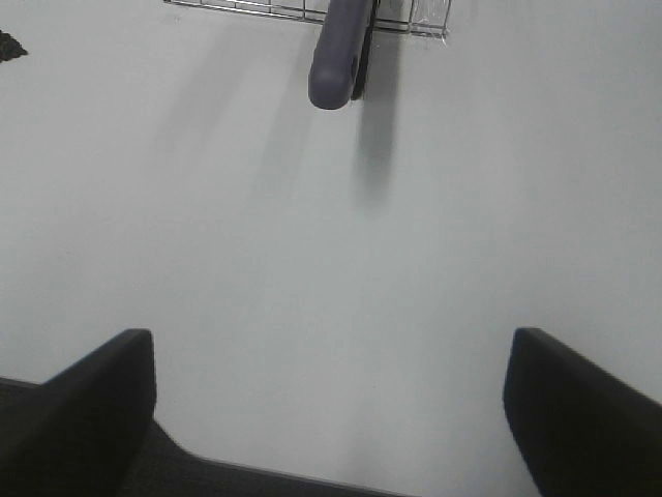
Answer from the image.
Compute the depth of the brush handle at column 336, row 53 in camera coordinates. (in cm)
approx. 31.3cm

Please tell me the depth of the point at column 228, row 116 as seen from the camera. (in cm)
approx. 46.2cm

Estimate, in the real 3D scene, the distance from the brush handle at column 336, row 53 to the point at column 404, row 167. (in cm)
approx. 15.1cm

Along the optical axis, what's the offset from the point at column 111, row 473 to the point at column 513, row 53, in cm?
approx. 43.6cm

